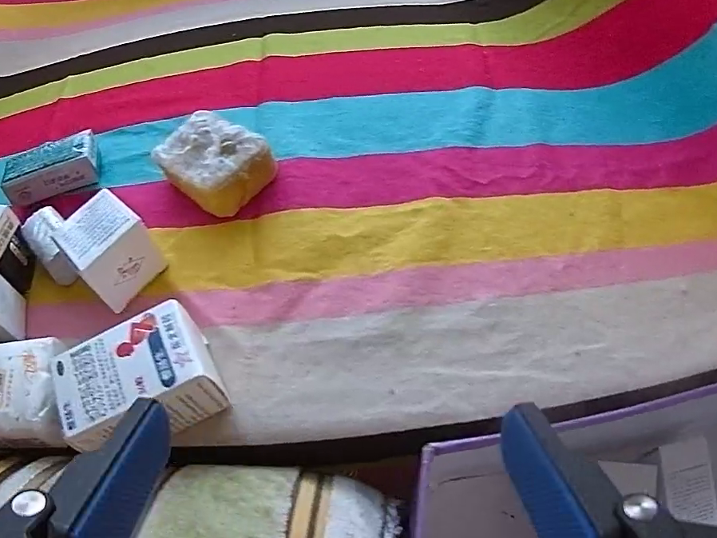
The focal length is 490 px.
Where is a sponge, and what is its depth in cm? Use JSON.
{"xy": [220, 163], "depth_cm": 25.7}
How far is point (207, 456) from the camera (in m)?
0.206
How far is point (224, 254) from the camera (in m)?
0.259
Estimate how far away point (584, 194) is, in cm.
26.7
